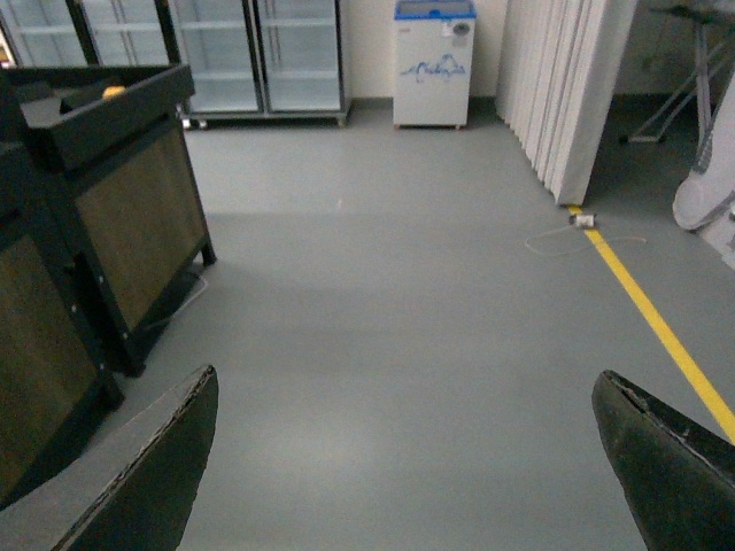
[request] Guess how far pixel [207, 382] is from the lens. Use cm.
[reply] Maybe 9.3 centimeters.
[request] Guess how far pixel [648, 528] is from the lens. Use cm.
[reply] Maybe 8.4 centimeters.
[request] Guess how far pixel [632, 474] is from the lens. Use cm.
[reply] Maybe 8.7 centimeters.
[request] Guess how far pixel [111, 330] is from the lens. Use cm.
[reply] Maybe 115.7 centimeters.
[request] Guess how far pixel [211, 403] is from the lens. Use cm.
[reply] Maybe 9.5 centimeters.
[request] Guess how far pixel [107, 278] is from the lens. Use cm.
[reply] Maybe 112.6 centimeters.
